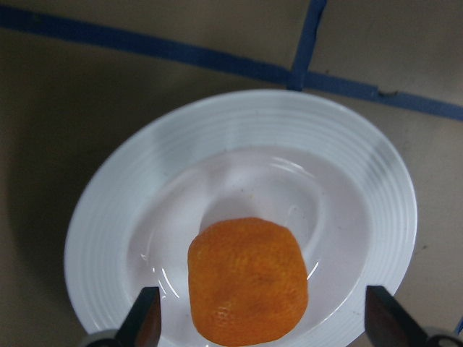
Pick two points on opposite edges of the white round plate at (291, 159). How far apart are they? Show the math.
Real size ≈ 20.8 cm
Edges: (72, 218), (416, 218)
Size in the image = 416 - 72 = 344 px
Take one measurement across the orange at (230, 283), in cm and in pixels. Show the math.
Real size ≈ 6.7 cm
Edges: (189, 288), (307, 274)
Size in the image = √((307 - 189)² + (288 - 274)²) = 119 px
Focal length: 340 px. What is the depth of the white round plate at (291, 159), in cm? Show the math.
Distance = focal length · real size / size in the image = 340 · 20.8 / 344 = 20.6 cm
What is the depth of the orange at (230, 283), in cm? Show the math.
Distance = focal length · real size / size in the image = 340 · 6.7 / 119 = 19.1 cm
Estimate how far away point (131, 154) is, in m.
0.167
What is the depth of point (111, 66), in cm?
17.8
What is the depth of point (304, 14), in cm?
18.5
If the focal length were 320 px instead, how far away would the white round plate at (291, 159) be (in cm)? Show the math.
Distance = focal length · real size / size in the image = 320 · 20.8 / 344 = 19.3 cm
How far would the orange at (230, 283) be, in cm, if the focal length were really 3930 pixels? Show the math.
Distance = focal length · real size / size in the image = 3930 · 6.7 / 119 = 221.3 cm
